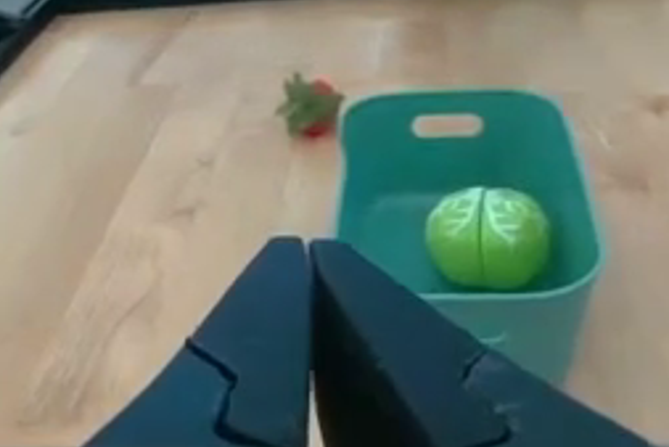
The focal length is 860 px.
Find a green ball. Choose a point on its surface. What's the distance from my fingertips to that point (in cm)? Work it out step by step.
Where the fingertips would meet: pixel (311, 285), depth: about 11.0 cm
Green ball: pixel (485, 228), depth: about 35.6 cm
Ahead = object depth - fingertip depth = 35.6 - 11.0 = 24.6 cm
Right of the fingertips: about 9.5 cm
Down from the fingertips: about 2.0 cm
Straight-line distance = sqrt(ahead^2 + right^2 + down^2) = sqrt(24.6^2 + 9.5^2 + 2.0^2) = 26.4 cm
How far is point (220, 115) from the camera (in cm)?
56.6
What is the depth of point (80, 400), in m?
0.360
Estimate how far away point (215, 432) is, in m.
0.061
